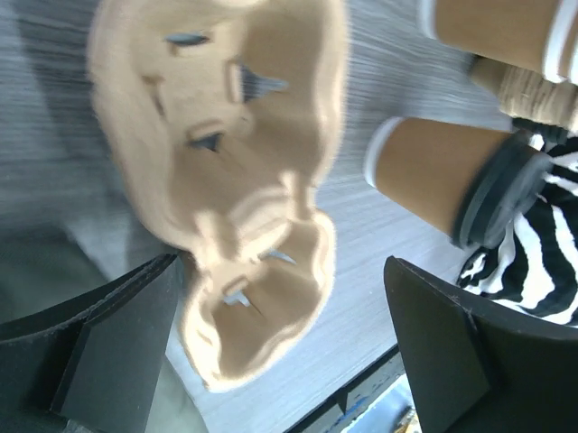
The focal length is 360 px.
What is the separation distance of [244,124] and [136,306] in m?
0.112

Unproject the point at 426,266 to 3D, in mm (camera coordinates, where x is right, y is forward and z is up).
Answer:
(207, 534, -73)

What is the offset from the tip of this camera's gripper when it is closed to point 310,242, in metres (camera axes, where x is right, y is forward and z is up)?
(0.016, 0.063, 0.004)

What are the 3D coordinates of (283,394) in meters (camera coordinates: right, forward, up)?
(-0.007, 0.375, -0.187)

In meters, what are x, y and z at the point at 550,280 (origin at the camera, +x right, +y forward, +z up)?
(0.513, 0.690, -0.123)

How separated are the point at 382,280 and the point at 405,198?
19.2 cm

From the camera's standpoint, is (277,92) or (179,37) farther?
(277,92)

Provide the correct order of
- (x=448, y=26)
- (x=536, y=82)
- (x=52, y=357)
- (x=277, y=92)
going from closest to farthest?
(x=52, y=357) < (x=277, y=92) < (x=448, y=26) < (x=536, y=82)

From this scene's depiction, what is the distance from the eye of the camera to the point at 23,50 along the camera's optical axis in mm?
113

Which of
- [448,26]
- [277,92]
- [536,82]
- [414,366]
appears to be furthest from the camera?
[536,82]

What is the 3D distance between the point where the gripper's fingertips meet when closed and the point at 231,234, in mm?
25

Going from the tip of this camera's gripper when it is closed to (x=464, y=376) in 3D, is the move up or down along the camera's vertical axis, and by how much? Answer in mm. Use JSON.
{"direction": "down", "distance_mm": 19}

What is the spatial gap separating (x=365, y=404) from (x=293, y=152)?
603mm

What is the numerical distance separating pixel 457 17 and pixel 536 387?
0.237 m

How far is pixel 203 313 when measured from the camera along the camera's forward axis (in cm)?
16.9

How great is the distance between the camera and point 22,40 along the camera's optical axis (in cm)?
11.2

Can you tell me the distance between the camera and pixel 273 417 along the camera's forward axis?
1.254ft

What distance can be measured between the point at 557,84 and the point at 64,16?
1.083 ft

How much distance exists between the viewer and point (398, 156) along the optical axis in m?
0.257

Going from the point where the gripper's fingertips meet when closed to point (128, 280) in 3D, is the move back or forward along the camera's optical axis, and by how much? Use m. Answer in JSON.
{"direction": "back", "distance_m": 0.041}

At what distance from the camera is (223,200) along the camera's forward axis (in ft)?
0.503

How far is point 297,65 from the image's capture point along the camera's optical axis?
154 mm

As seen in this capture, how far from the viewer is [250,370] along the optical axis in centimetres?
21.3

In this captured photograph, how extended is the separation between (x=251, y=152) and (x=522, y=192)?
0.571ft

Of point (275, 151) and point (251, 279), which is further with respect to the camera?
point (251, 279)

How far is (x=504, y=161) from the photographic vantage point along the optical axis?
21.0 centimetres

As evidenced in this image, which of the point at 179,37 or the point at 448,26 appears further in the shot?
the point at 448,26
